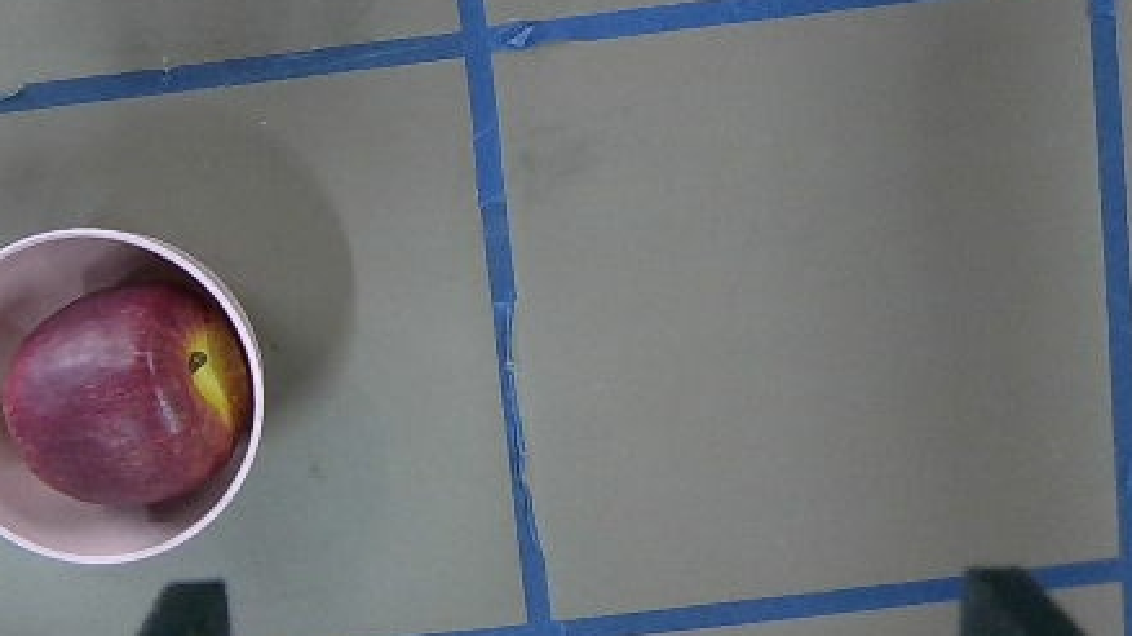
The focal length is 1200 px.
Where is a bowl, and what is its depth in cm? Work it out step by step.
Location: (24, 283)
Edges: (91, 228), (91, 562)
Size in pixels = 562 - 228 = 334 px
True size ≈ 12.1 cm
Depth = focal length * true size / size in pixels = 1200 * 12.1 / 334 = 43.5 cm
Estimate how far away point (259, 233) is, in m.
0.466
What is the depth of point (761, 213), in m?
0.462
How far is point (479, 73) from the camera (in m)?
0.457
